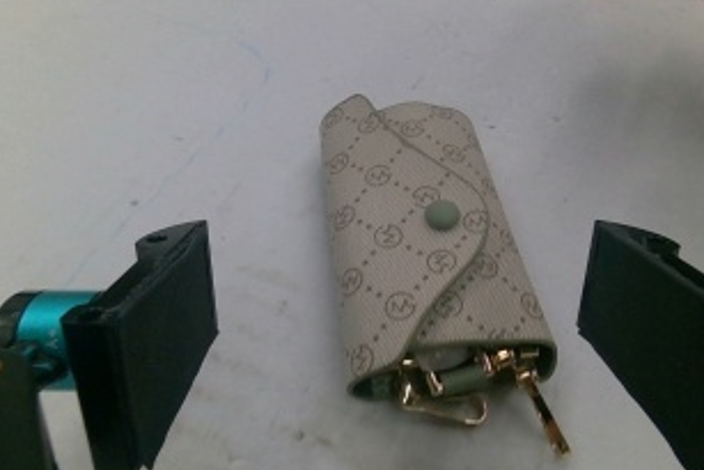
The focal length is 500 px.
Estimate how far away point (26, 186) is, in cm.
19.2
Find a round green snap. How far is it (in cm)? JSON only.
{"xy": [443, 214], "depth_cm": 14.9}
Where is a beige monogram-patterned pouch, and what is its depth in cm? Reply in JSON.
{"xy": [443, 319], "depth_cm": 13.7}
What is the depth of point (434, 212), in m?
0.150
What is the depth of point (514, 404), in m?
0.150
